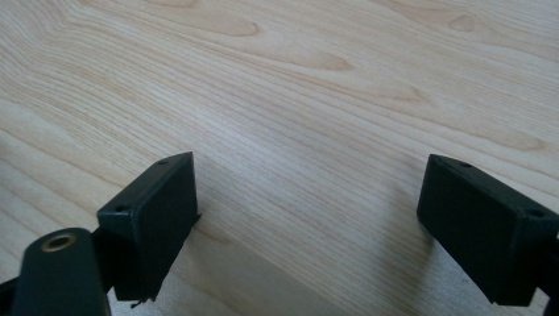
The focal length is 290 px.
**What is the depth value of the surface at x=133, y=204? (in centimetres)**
6.1cm.

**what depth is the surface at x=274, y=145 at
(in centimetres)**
Close to 11.4cm.

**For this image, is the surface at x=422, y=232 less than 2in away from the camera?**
no

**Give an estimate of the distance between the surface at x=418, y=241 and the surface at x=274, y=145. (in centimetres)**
It comes to 6.2cm.

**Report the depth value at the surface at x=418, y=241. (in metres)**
Its depth is about 0.096m.

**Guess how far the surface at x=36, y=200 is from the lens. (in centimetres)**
The camera is 10.3cm from the surface at x=36, y=200.

